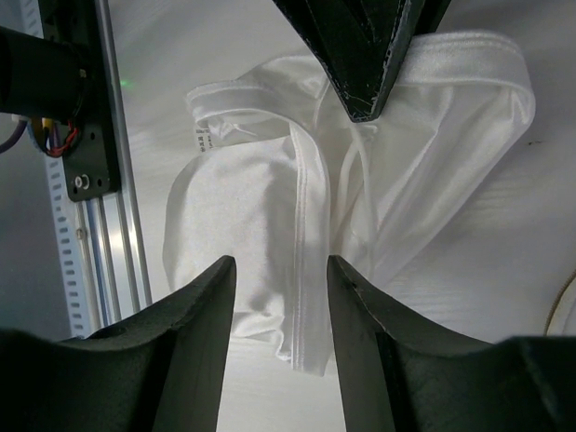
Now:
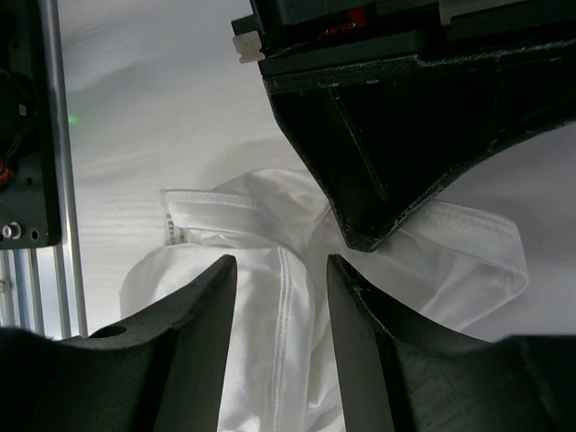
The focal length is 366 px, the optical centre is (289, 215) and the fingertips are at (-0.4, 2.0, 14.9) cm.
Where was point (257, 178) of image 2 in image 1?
[267, 70]
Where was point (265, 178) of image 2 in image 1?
[275, 69]
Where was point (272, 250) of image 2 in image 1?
[286, 138]
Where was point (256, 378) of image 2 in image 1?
[277, 259]
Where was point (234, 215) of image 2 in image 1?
[241, 97]
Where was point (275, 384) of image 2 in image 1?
[297, 267]
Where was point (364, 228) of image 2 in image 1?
[360, 89]
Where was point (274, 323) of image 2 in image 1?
[293, 209]
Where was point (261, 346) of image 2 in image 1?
[279, 227]
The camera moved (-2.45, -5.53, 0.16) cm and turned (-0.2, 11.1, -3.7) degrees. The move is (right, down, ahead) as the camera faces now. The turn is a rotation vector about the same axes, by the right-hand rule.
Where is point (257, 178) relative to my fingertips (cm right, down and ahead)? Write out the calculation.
In image 1: (267, 70)
Lens distortion: small
Without the rotation = (267, 70) rotated by (0.2, -11.1, 3.7) degrees = (204, 61)
Shift in y = 61 - 178 = -117 px
Pixels from centre = 61 - 215 = -154 px
Depth = (focal length * move down - pixels from centre * move ahead) / shift = (366 * (-5.53) - (-154) * 0.16) / (-117) = (-2023.98 - (-24.64)) / (-117) = -1999.34 / (-117) = 17.1 cm
Right of the camera = (x - centre x) * depth / focal length = (257 - 289) * 17.1 / 366 = -1.5 cm
Down from the camera = (y - centre y) * depth / focal length = (178 - 215) * 17.1 / 366 = -1.7 cm
From the fingertips = (right, down, depth) - fingertips = (-1.5, -1.7, 17.1) - (-0.4, 2.0, 14.9) = (-1.1, -3.7, 2.2) cm
Between the fingers? no
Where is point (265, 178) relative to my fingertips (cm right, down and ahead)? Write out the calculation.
In image 1: (275, 69)
Lens distortion: small
Without the rotation = (275, 69) rotated by (0.2, -11.1, 3.7) degrees = (212, 61)
Shift in y = 61 - 178 = -117 px
Pixels from centre = 61 - 215 = -154 px
Depth = (focal length * move down - pixels from centre * move ahead) / shift = (366 * (-5.53) - (-154) * 0.16) / (-117) = (-2023.98 - (-24.64)) / (-117) = -1999.34 / (-117) = 17.1 cm
Right of the camera = (x - centre x) * depth / focal length = (265 - 289) * 17.1 / 366 = -1.1 cm
Down from the camera = (y - centre y) * depth / focal length = (178 - 215) * 17.1 / 366 = -1.7 cm
From the fingertips = (right, down, depth) - fingertips = (-1.1, -1.7, 17.1) - (-0.4, 2.0, 14.9) = (-0.7, -3.7, 2.2) cm
Between the fingers? no
